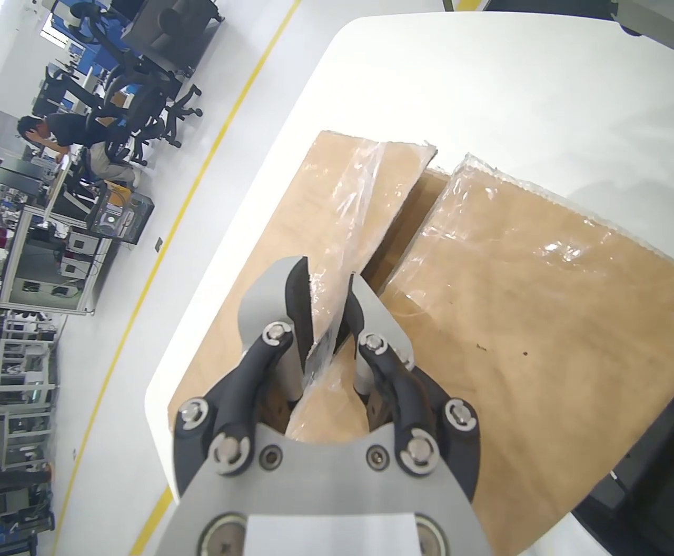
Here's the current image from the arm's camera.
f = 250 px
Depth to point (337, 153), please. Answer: 0.6 feet
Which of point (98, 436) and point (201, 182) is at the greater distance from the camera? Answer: point (98, 436)
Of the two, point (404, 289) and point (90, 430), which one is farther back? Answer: point (90, 430)
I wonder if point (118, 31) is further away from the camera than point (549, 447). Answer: yes
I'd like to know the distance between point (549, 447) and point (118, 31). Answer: 13.3 feet
